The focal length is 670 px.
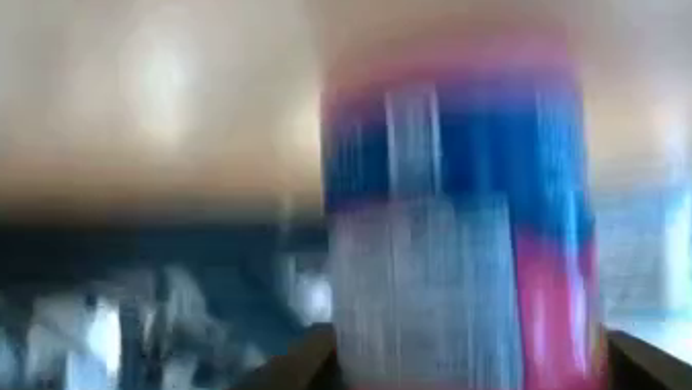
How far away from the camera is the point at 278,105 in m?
0.12

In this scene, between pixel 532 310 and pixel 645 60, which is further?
pixel 645 60

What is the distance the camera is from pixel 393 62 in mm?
101

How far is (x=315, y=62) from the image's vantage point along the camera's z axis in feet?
0.33

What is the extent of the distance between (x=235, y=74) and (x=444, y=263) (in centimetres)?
4.5

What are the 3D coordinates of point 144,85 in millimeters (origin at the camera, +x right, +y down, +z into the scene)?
(-31, -17, 109)

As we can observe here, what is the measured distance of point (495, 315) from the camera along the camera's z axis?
81 millimetres

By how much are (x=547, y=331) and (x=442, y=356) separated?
0.045ft

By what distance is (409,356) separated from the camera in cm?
8.3

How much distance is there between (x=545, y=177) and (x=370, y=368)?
0.111 ft

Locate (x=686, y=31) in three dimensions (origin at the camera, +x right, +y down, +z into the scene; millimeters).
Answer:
(48, -23, 91)

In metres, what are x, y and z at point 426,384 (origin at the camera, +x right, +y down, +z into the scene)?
(0.010, 0.024, 0.082)

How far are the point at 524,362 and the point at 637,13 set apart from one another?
1.88 inches

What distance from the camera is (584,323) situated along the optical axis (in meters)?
0.08

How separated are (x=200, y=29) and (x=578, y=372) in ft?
0.22

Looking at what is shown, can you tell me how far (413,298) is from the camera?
8.4 centimetres

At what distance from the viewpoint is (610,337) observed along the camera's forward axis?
93 mm

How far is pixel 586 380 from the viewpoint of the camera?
0.08 m
